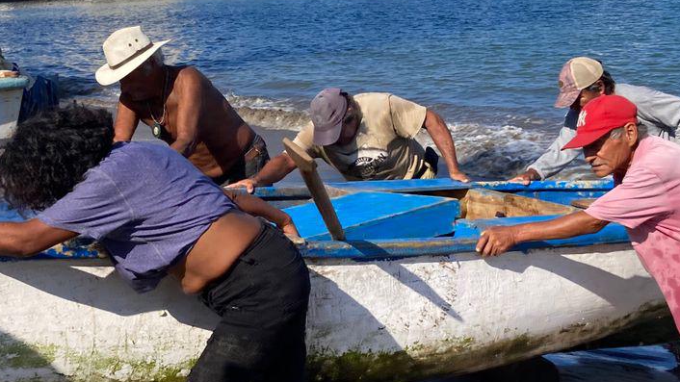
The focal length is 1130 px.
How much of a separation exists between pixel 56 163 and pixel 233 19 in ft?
183

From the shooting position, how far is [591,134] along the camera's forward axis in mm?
4039

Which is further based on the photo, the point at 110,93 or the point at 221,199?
the point at 110,93

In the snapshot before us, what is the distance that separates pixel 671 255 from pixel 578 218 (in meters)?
0.37

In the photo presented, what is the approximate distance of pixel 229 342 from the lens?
11.6ft

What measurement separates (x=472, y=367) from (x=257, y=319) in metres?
1.52

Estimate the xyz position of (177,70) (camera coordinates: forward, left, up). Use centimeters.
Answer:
(560, 81, 60)

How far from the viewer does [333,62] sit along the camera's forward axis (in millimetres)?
30565

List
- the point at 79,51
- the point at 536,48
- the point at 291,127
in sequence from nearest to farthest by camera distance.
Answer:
1. the point at 291,127
2. the point at 536,48
3. the point at 79,51

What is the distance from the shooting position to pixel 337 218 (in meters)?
4.64

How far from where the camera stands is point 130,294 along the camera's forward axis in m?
4.04

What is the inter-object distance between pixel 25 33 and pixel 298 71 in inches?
1002

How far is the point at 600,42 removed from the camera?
3282 centimetres

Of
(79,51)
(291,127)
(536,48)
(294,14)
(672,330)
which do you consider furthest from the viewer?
(294,14)

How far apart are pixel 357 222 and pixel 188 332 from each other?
1.12m

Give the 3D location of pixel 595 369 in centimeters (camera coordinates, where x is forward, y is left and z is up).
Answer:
(592, -134, -93)

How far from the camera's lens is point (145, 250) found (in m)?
3.44

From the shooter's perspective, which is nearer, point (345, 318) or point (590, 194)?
point (345, 318)

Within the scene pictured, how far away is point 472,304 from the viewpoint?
4.61 metres

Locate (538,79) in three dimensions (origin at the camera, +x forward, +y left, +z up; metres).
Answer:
(21.53, -3.74, 2.10)

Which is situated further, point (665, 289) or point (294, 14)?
point (294, 14)

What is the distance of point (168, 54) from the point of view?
126 ft

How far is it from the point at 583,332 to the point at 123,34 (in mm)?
2558
